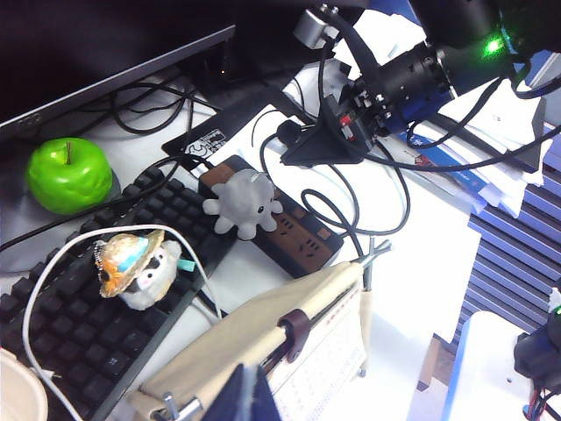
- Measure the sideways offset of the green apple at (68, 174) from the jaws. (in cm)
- left: 21.3 centimetres
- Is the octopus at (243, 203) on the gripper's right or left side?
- left
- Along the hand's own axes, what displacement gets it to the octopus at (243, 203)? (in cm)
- left: 4.3 centimetres, down: 12.3 centimetres and forward: 32.0 centimetres
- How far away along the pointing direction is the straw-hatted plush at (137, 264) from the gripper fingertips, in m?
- 0.212 metres
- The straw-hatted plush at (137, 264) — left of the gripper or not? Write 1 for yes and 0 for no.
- 1
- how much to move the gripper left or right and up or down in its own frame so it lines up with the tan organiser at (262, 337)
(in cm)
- left: 0.9 centimetres and down: 12.7 centimetres
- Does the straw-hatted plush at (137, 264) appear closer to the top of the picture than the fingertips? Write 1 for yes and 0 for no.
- 1
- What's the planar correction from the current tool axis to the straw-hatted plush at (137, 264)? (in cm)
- left: 12.2 centimetres and down: 12.7 centimetres
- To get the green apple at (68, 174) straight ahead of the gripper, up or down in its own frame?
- down
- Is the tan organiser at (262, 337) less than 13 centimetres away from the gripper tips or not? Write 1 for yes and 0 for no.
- 0
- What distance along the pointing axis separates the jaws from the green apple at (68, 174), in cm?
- 30.1 centimetres
